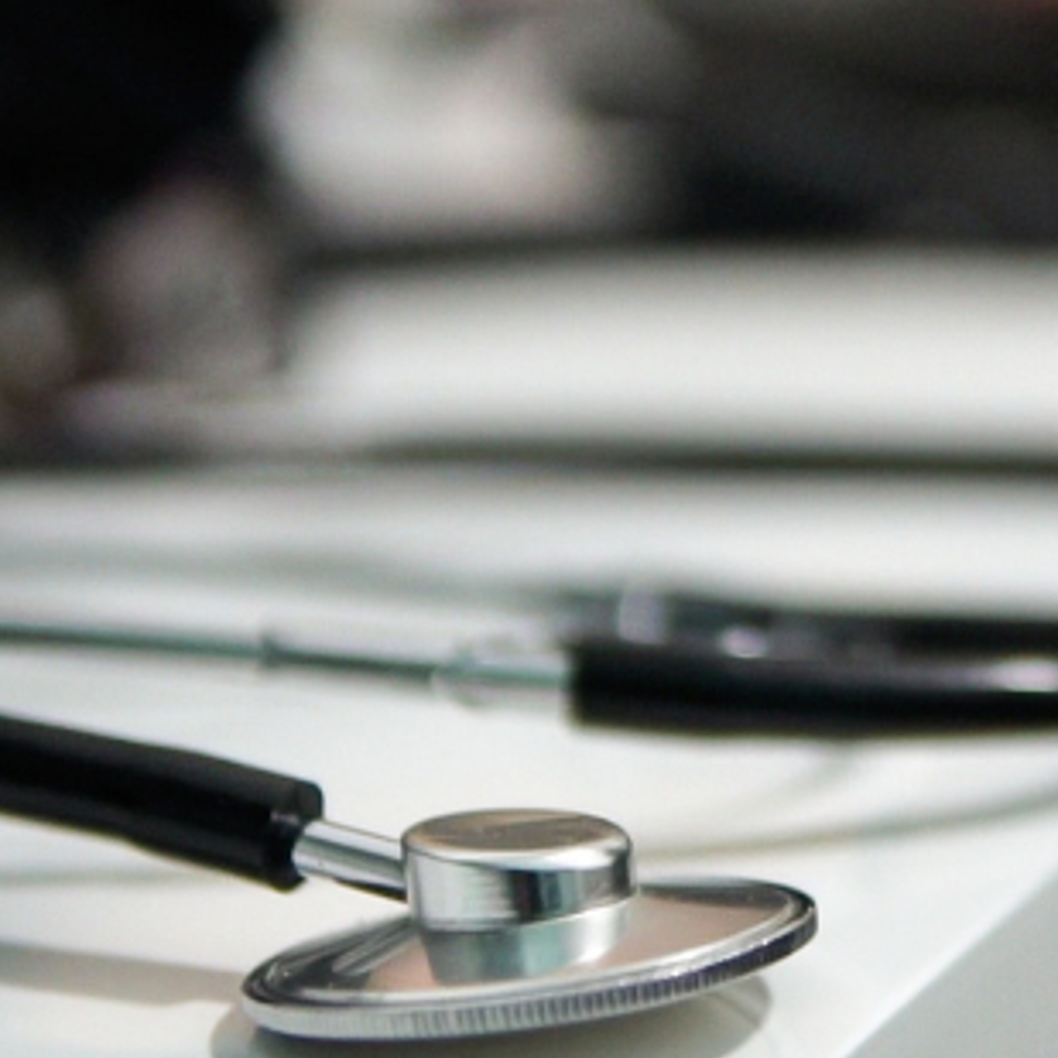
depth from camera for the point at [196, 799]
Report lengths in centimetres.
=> The depth is 29.1 centimetres.
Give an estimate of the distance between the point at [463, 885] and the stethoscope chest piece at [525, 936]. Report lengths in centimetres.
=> Just about 0.6 centimetres.
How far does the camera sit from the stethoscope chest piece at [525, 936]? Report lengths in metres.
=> Looks like 0.277 metres.
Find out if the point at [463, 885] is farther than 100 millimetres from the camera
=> yes
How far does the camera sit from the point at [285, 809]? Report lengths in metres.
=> I'd estimate 0.289 metres.
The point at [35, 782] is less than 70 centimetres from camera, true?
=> yes
